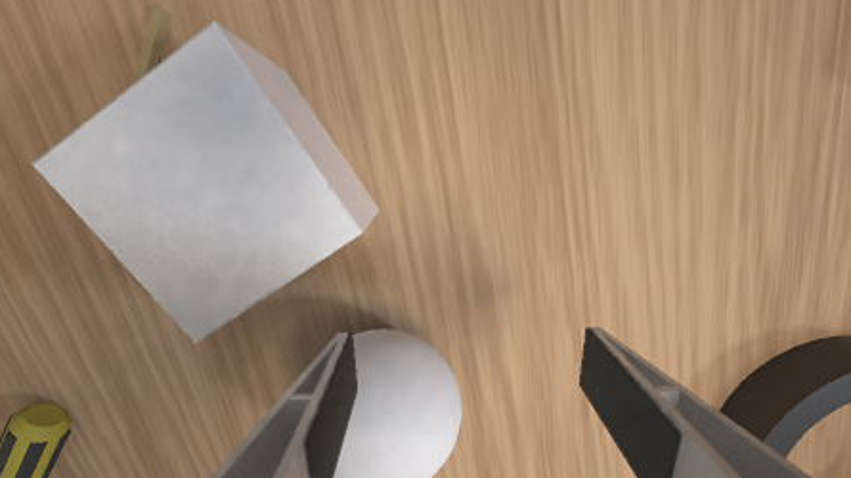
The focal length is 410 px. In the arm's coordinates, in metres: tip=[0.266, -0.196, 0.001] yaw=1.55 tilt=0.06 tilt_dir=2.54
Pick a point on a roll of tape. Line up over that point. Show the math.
Roll of tape: at (829, 385)
Going straight down, the gripper lands at: (450, 294)
Gap right in the picture ≈ 0.143 m
Gap up in the picture ≈ -0.033 m
Picture right, in the arm's axes = (cos(yaw), sin(yaw)) = (cos(1.55), sin(1.55)) = (0.021, 1.000)
Picture up, in the arm's axes = (-sin(yaw), cos(yaw)) = (-1.000, 0.021)
Move = gap right · picture right + gap up · picture up = 0.143 · (0.021, 1.000) + (-0.033) · (-1.000, 0.021) = (0.036, 0.142) m
Target = tip + move = (0.266, -0.196) + (0.036, 0.142) = (0.302, -0.054) m
Distance to move = √(0.036² + 0.142²) = 0.146 m
Lined up before moving (within 0.02 m)? 0.146 ≥ 0.02, so no
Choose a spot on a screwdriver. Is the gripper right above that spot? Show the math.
Screwdriver: at (16, 477)
Going straight down, the gripper lands at: (450, 294)
Gap right in the picture ≈ -0.173 m
Gap up in the picture ≈ -0.064 m
Picture right, in the arm's axes = (cos(yaw), sin(yaw)) = (cos(1.55), sin(1.55)) = (0.021, 1.000)
Picture up, in the arm's axes = (-sin(yaw), cos(yaw)) = (-1.000, 0.021)
Move = gap right · picture right + gap up · picture up = -0.173 · (0.021, 1.000) + (-0.064) · (-1.000, 0.021) = (0.060, -0.174) m
Target = tip + move = (0.266, -0.196) + (0.060, -0.174) = (0.326, -0.370) m
Distance to move = √(0.060² + (-0.174)²) = 0.184 m
Lined up (within 0.02 m)? 0.184 ≥ 0.02, so no
